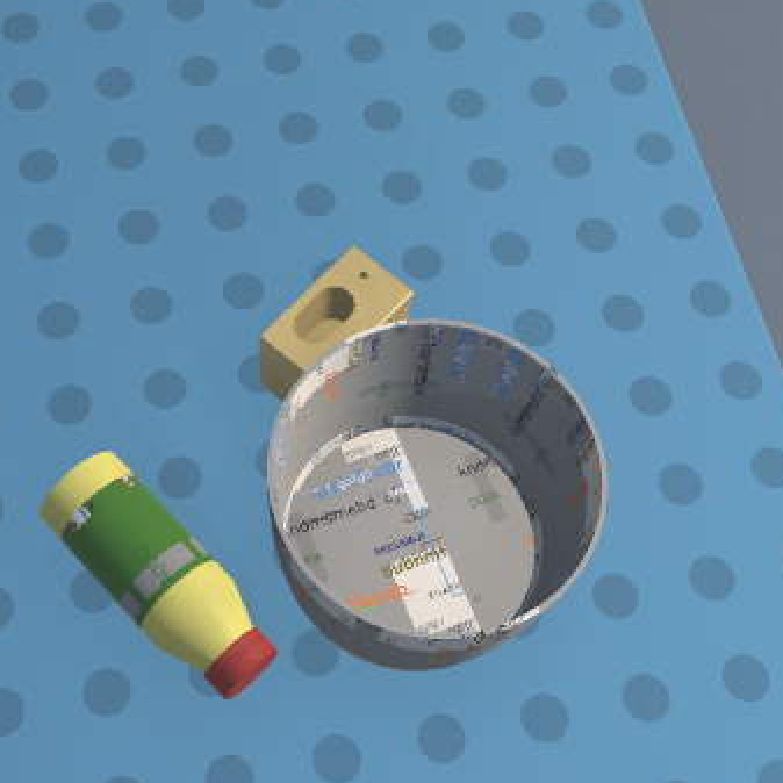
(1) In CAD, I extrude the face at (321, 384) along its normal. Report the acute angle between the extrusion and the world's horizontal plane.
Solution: Approximately 2°
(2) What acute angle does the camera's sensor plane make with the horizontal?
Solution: Approximately 25°
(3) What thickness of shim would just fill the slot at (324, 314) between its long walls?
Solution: Approximately 2 centimetres
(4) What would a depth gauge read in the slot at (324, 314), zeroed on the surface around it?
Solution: Approximately 3 centimetres
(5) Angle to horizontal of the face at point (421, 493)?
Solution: Approximately 0°
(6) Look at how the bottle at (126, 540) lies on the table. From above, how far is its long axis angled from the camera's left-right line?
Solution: Approximately 45°
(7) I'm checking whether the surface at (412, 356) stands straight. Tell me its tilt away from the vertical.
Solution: Approximately 2°
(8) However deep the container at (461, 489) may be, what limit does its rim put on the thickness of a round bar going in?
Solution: Approximately 13 centimetres
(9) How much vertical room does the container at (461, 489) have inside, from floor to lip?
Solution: Approximately 9 centimetres
